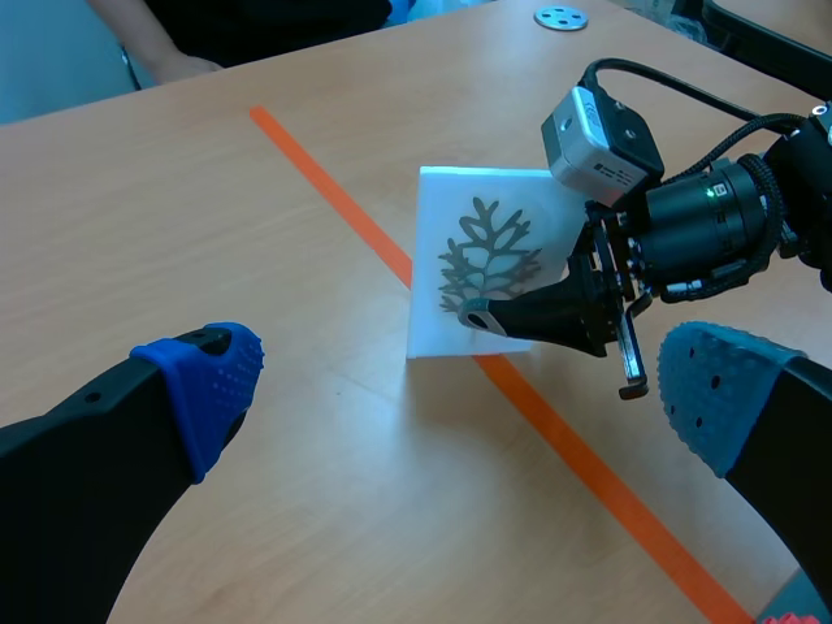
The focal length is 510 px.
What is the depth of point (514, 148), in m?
0.507
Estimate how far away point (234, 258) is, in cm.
40.0
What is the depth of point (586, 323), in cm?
25.5
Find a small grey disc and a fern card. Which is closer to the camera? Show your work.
Small grey disc: pixel (559, 18), depth ~ 69.6 cm
Fern card: pixel (498, 230), depth ~ 26.9 cm
Comparison: 26.9 < 69.6
Answer: fern card
